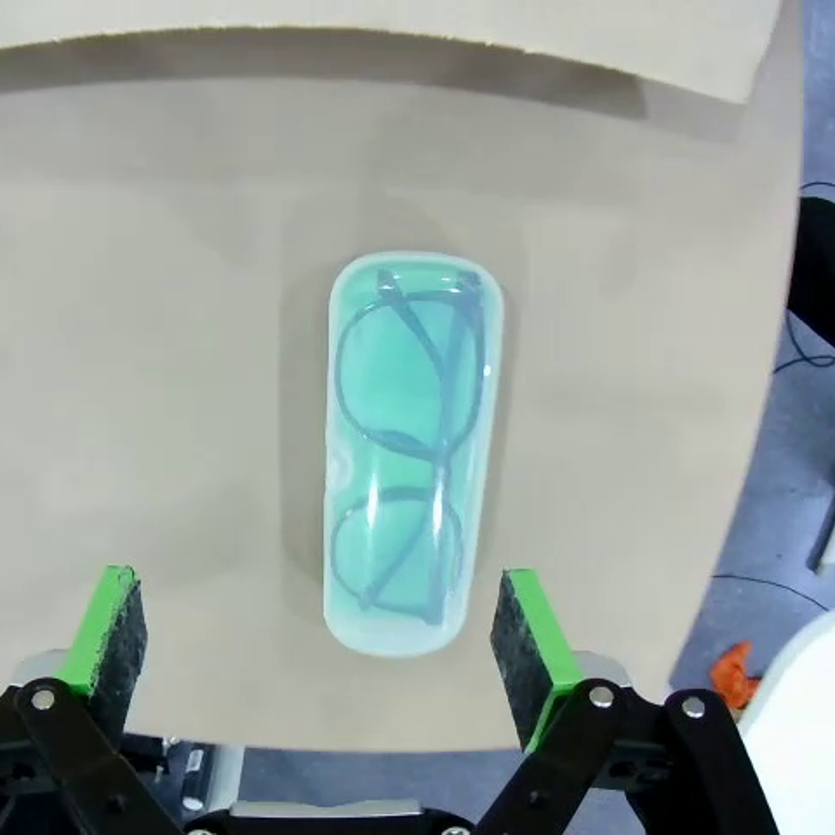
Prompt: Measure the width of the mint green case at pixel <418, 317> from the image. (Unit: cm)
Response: About 5.9 centimetres

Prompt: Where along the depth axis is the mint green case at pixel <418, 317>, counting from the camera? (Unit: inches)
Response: About 8.3 inches

